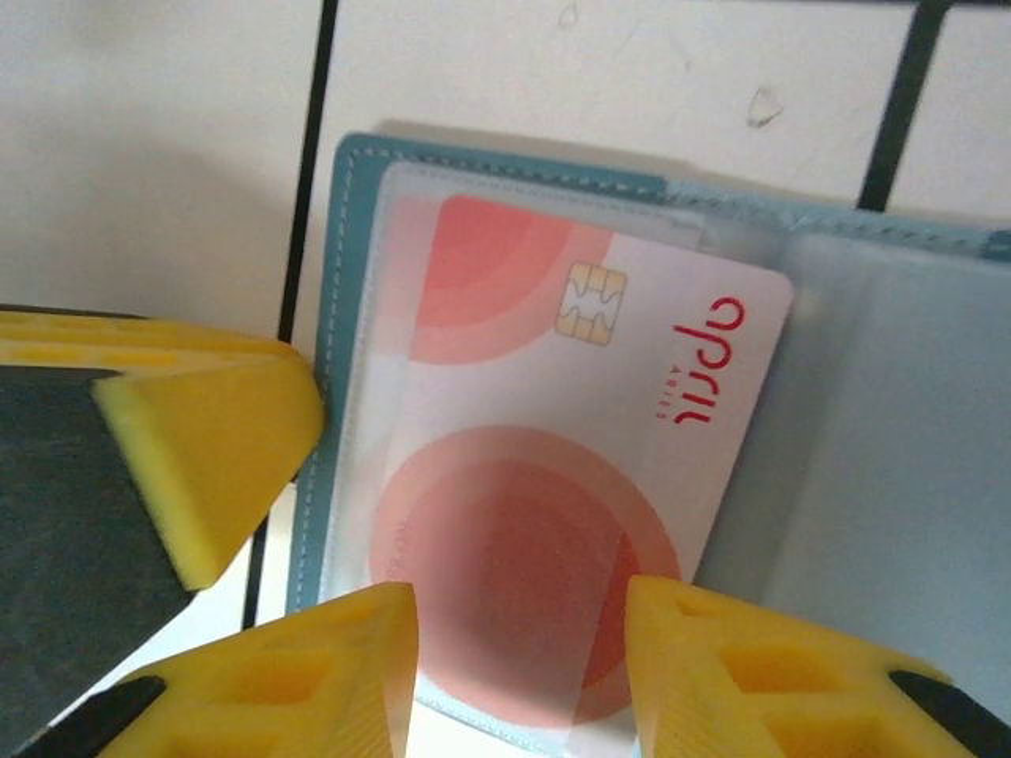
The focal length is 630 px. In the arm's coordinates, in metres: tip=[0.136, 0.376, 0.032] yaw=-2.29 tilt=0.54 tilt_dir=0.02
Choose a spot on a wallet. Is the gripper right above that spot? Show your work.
Wallet: at (594, 375)
Spot straight below the gripper: (541, 589)
Error right in the image ~ 0.010 m
Error up in the image ~ 0.035 m
Image right, in the arm's axes = (cos(yaw), sin(yaw)) = (cos(-2.29), sin(-2.29)) = (-0.659, -0.752)
Image up, in the arm's axes = (-sin(yaw), cos(yaw)) = (0.752, -0.659)
Move = error right * image right + error up * image up = 0.010 * (-0.659, -0.752) + 0.035 * (0.752, -0.659) = (0.020, -0.031) m
Target = tip + move = (0.136, 0.376) + (0.020, -0.031) = (0.156, 0.345) m
Distance to move = sqrt(0.020**2 + (-0.031)**2) = 0.037 m
Lined up (within 0.02 m)? 0.037 >= 0.02, so no
